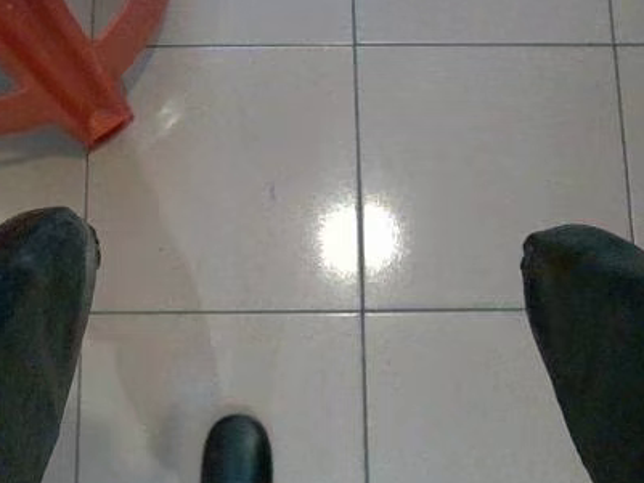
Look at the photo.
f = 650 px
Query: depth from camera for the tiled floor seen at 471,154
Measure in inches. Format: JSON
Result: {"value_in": 28.5}
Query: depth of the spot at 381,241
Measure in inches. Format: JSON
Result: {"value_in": 27.5}
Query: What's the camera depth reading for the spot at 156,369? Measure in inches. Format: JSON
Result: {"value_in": 25.9}
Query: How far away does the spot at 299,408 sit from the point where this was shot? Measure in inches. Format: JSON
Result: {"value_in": 26.2}
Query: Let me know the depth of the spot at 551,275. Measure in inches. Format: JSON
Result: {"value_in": 3.8}
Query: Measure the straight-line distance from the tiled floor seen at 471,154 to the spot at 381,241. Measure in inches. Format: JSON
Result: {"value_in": 5.5}
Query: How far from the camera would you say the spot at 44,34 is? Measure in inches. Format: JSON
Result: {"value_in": 20.1}
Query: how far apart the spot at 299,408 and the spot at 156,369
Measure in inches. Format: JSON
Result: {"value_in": 5.9}
